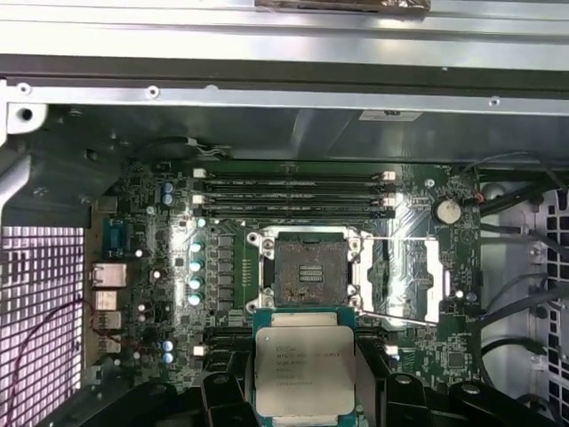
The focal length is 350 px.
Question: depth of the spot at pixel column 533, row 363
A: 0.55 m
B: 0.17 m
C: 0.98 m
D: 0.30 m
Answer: D

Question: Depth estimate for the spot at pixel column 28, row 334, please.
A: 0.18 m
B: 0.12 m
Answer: A

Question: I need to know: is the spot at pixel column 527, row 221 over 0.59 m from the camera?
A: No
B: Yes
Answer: A

